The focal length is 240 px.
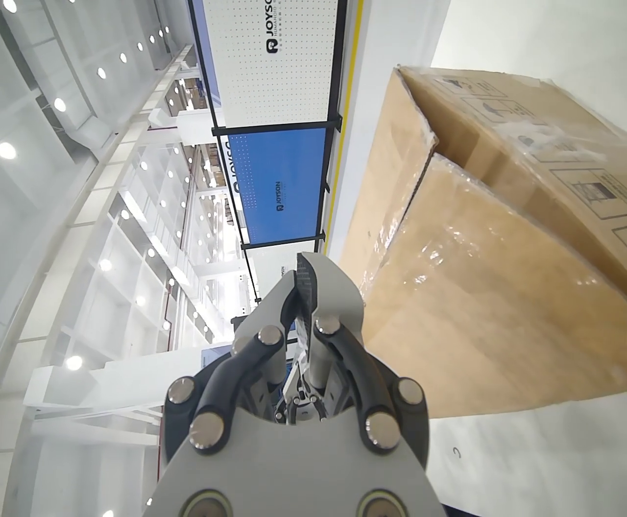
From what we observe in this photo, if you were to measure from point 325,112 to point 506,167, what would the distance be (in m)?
2.425

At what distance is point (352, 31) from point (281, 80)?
64.3 centimetres

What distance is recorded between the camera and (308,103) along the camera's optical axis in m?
2.042

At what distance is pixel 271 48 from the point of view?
5.483 ft

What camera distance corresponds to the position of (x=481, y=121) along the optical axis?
0.130 meters

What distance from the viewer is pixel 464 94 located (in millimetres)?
151

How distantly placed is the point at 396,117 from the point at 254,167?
7.654 ft

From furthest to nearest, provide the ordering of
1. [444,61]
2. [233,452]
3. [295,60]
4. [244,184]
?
[244,184] > [295,60] > [444,61] > [233,452]

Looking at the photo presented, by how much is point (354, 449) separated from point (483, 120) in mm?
175

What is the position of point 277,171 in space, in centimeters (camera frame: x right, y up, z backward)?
(-30.5, 90.7, -235.9)

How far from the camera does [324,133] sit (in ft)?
7.248

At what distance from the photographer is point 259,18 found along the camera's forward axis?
1519 millimetres

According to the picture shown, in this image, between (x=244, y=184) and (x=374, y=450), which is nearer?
(x=374, y=450)

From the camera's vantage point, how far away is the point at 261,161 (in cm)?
225.2

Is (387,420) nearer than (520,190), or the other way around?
(387,420)

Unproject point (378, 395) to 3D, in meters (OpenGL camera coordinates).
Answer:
(0.023, -0.042, -0.075)

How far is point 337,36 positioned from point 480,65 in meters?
2.076

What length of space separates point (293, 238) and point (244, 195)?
2.855 ft

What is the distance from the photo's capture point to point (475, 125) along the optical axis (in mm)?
130

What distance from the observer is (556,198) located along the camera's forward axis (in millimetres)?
101

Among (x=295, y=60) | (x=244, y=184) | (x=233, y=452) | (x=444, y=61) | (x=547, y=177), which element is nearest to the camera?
(x=233, y=452)

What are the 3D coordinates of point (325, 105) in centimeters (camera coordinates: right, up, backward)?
(16.8, 143.6, -208.5)

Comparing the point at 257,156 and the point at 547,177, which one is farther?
the point at 257,156
